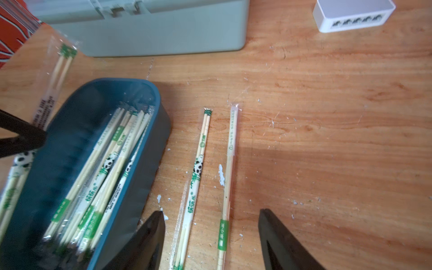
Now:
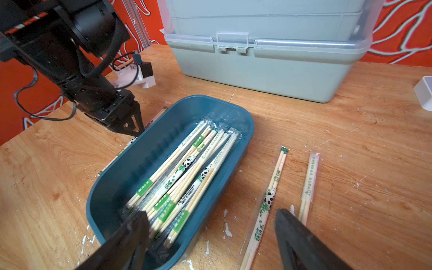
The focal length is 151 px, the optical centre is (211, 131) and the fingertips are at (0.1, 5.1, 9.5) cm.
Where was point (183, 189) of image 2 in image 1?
[107, 193]
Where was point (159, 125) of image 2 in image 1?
[59, 132]
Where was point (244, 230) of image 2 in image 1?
[178, 207]
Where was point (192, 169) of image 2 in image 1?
[115, 167]
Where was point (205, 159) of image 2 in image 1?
[127, 151]
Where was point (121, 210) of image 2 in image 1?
[36, 247]
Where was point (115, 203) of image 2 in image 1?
[27, 244]
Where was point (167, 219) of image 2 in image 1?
[96, 232]
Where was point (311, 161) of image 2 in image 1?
[232, 114]
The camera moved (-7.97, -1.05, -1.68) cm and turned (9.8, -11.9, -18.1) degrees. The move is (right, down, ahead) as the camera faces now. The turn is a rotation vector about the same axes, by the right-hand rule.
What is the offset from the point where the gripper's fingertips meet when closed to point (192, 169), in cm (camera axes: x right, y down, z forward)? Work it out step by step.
In image 1: (115, 167)
Lens distortion: small
Without the rotation = (115, 167) rotated by (-9.8, 11.9, 18.1) degrees = (142, 164)
Parallax in x = 142 - 192 = -50 px
Pixels from centre = 142 - 211 = -69 px
Depth = (focal length * move right - pixels from centre * move ahead) / parallax = (151 * (-7.97) - (-69) * (-1.68)) / (-50) = (-1203.47 - 115.92) / (-50) = -1319.39 / (-50) = 26.4 cm
Right of the camera ≈ -3.3 cm
Down from the camera ≈ 6.1 cm
Offset = (right, down, depth) - fingertips = (-3.3, 6.1, 26.4) - (0.1, 5.1, 9.5) = (-3.4, 1.0, 16.9) cm
Between the fingers? no
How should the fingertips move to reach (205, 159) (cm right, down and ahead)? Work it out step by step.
In image 1: (127, 151)
Lens distortion: small
Without the rotation = (127, 151) rotated by (-9.8, 11.9, 18.1) degrees = (157, 154)
Parallax in x = 157 - 205 = -48 px
Pixels from centre = 157 - 211 = -54 px
Depth = (focal length * move right - pixels from centre * move ahead) / parallax = (151 * (-7.97) - (-54) * (-1.68)) / (-48) = (-1203.47 - 90.72) / (-48) = -1294.19 / (-48) = 27.0 cm
Right of the camera ≈ -1.0 cm
Down from the camera ≈ 4.5 cm
Offset = (right, down, depth) - fingertips = (-1.0, 4.5, 27.0) - (0.1, 5.1, 9.5) = (-1.1, -0.6, 17.5) cm
Between the fingers? no
